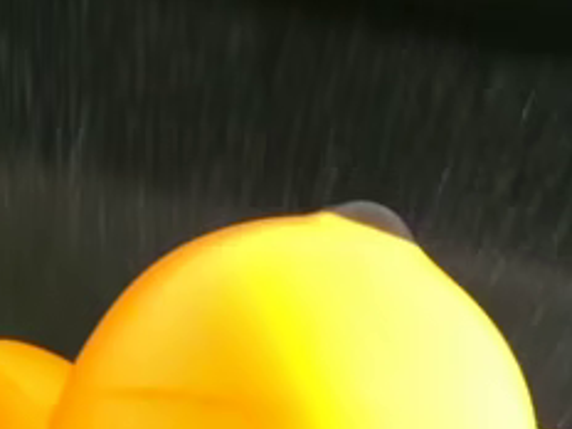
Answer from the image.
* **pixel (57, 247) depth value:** 9.5 in
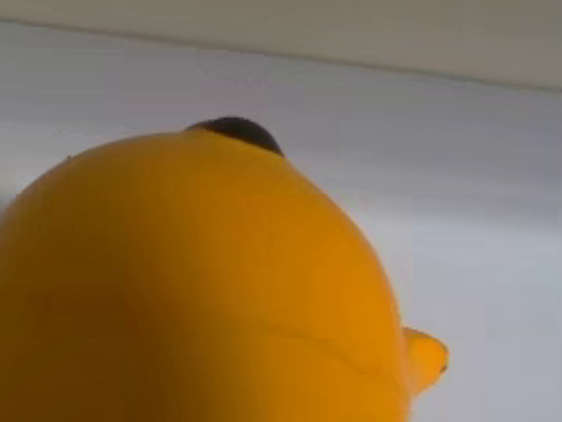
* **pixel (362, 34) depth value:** 9.6 in
